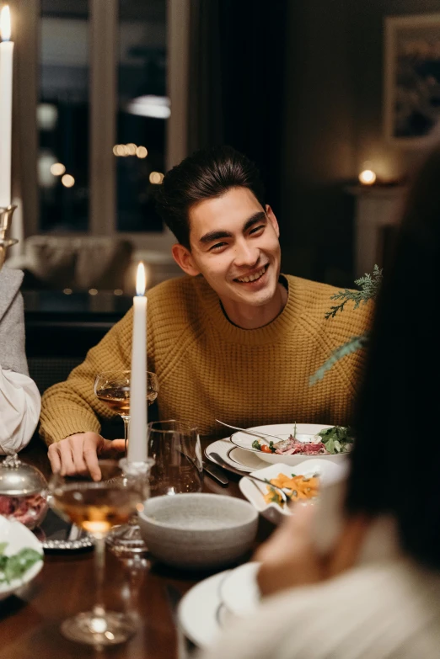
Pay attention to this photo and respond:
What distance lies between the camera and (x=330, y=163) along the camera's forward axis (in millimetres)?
6262

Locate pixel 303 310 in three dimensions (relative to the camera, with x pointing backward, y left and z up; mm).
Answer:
(-1880, -206, 45)

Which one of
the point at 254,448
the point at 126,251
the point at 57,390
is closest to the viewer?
the point at 254,448

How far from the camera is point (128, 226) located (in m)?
6.48

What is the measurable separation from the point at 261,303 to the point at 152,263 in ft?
14.5

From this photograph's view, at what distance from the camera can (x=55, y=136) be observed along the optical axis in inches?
251

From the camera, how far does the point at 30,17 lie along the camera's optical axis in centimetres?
614

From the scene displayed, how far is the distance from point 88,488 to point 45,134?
605 cm

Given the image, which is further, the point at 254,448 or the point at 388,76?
the point at 388,76

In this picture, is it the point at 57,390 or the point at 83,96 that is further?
the point at 83,96

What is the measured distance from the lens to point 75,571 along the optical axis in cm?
93

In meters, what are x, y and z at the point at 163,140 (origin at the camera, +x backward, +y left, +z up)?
(-6.32, 0.46, 1.56)

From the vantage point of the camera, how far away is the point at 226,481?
4.09ft

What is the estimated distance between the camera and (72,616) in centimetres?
81

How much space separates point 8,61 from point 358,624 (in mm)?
703

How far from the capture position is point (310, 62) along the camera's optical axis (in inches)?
243

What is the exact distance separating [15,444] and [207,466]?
16.2 inches

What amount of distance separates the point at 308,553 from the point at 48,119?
631 centimetres

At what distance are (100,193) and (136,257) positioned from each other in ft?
2.11

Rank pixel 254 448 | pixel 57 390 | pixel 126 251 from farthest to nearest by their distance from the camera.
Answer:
1. pixel 126 251
2. pixel 57 390
3. pixel 254 448

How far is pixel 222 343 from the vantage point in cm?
189

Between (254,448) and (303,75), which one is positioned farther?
(303,75)

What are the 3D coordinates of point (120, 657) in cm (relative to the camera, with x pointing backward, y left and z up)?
(-73, 10, -31)
